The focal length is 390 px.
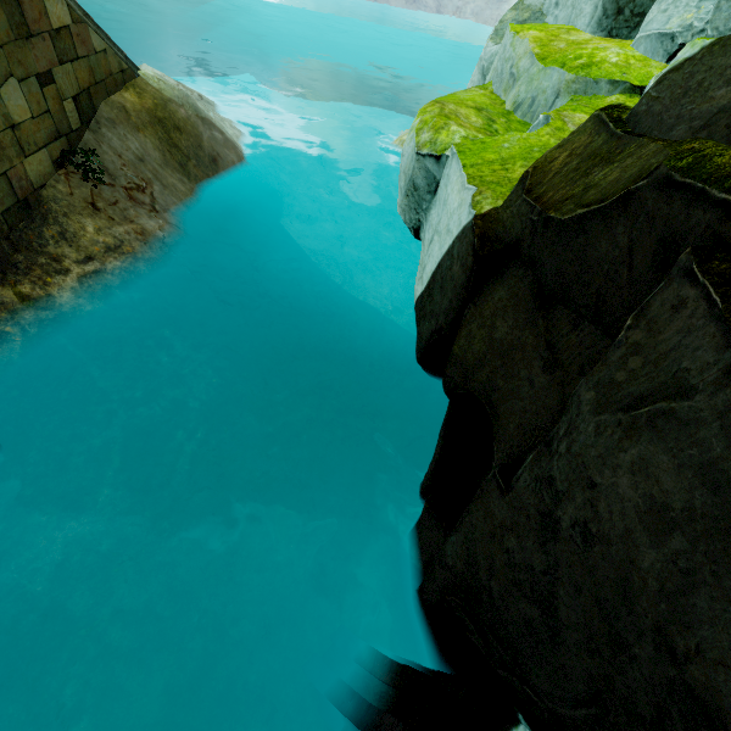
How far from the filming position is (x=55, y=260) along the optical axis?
5.39 metres

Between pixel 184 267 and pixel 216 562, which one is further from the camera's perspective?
pixel 184 267

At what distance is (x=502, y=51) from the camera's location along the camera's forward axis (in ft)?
21.0

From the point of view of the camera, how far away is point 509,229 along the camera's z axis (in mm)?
3058

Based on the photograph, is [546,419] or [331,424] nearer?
[546,419]

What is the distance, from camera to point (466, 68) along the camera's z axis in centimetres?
3217

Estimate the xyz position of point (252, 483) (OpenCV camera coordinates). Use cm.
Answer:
(-130, 136, 456)

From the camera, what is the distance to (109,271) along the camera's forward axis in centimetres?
570

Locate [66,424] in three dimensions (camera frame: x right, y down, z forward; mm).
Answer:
(-3398, 668, 4486)

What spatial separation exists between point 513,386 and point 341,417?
3.14m

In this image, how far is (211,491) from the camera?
441 centimetres

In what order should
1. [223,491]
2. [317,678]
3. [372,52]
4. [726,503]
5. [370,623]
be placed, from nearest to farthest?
[726,503]
[317,678]
[370,623]
[223,491]
[372,52]

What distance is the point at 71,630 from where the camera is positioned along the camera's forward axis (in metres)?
3.43

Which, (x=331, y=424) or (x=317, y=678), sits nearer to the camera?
(x=317, y=678)

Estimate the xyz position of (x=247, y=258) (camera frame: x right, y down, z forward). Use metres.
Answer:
(-2.11, -1.92, 7.01)

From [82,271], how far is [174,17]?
47.1 meters

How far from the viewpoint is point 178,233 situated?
21.9 feet

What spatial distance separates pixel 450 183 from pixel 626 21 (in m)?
5.47

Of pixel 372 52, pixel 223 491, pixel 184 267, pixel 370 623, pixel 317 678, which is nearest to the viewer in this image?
pixel 317 678

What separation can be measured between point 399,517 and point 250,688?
81.4 inches

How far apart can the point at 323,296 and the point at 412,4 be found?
41.6 meters

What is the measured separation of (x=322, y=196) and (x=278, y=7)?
34579 millimetres

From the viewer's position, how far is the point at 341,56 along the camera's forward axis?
1225 inches
